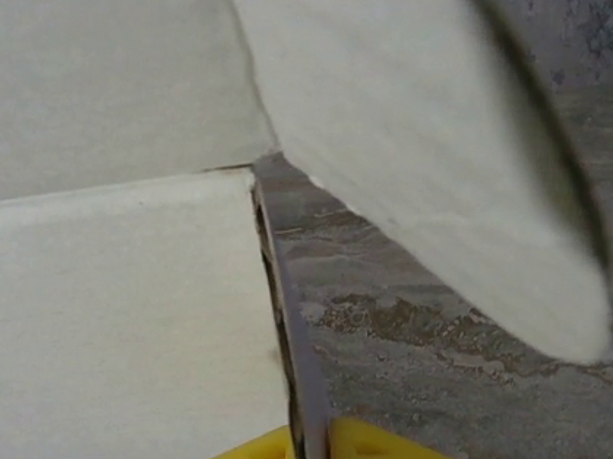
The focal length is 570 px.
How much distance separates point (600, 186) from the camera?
0.333 meters

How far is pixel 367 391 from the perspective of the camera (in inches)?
9.71

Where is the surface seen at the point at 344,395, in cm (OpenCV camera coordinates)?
(1.7, 7.2, 24.6)

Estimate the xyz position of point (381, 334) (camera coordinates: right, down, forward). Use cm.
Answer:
(3.6, 5.0, 27.0)

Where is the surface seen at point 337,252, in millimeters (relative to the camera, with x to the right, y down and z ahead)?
(18, 13, 324)

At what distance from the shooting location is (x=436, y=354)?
0.839ft

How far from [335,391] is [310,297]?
6.2 cm

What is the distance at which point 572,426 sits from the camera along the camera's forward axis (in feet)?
0.713

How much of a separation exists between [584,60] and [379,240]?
26.0 centimetres

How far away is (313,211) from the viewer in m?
0.360

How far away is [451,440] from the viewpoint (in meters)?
0.222

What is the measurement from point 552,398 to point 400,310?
3.16 inches

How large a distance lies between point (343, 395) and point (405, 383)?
2.8cm

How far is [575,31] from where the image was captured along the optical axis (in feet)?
1.437

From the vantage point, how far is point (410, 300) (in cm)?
28.5

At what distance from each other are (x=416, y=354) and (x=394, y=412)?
0.032m

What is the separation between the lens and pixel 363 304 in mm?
288
